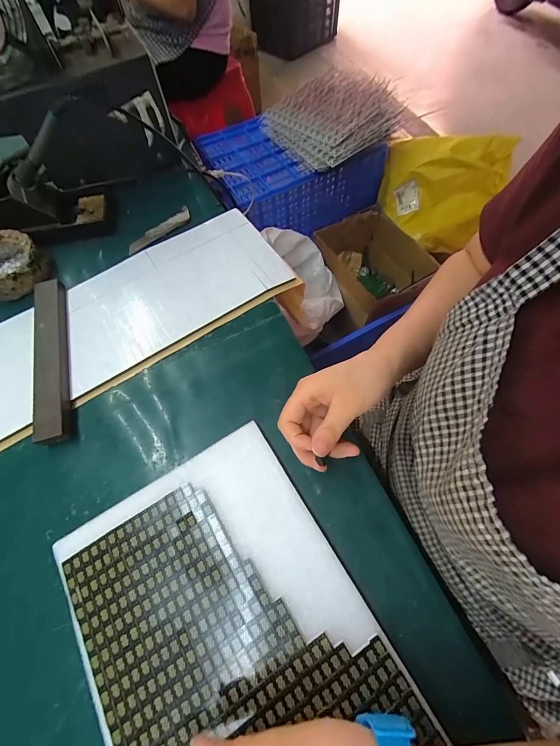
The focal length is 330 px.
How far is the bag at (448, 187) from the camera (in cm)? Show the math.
Endpoints: (380, 184), (507, 183)
Real span ≈ 42.3 cm
Apparent span = sqrt((507 - 380)^2 + (184 - 183)^2) = 127 px
Distance from the camera = focal length * real span / apparent span = 330 * 42.3 / 127 = 109.9 cm
